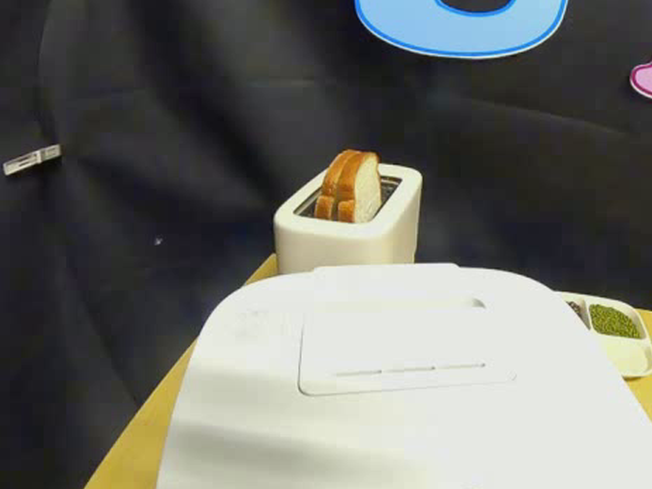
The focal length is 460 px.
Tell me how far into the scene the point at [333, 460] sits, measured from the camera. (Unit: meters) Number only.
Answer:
0.172
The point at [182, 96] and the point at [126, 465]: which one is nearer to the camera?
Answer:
point at [126, 465]
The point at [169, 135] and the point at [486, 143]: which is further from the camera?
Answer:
point at [169, 135]
